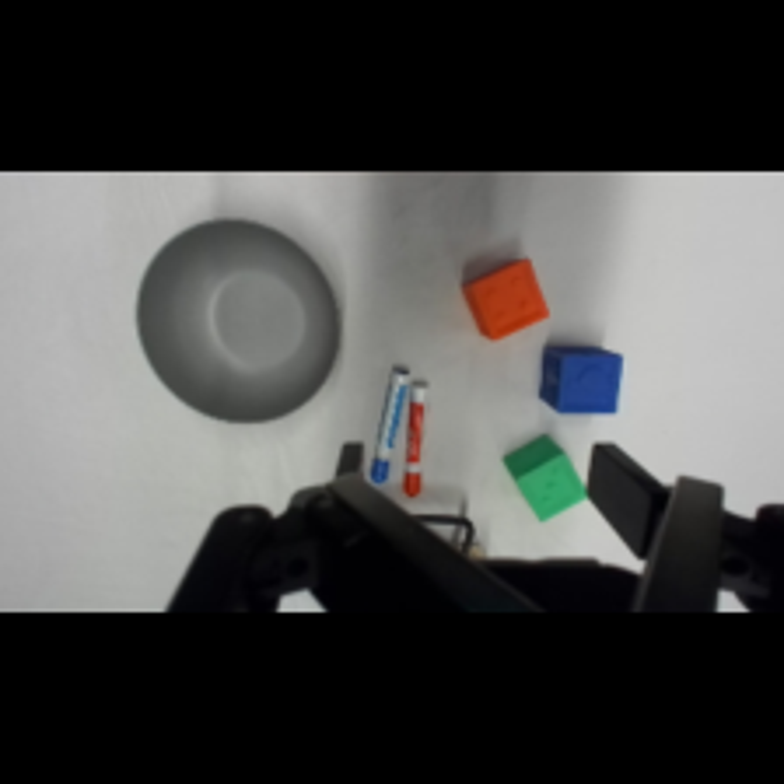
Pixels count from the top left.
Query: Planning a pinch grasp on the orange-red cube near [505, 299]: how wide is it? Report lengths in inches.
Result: Approx. 2 in.
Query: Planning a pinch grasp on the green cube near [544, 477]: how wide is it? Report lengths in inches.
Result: Approx. 2 in.
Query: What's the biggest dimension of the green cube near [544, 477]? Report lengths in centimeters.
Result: Approx. 7 cm.
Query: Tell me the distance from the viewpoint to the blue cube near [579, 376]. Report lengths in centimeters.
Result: Approx. 38 cm.
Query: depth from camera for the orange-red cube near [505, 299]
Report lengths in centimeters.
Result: Approx. 37 cm.
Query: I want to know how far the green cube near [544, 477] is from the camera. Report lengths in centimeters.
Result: Approx. 41 cm.
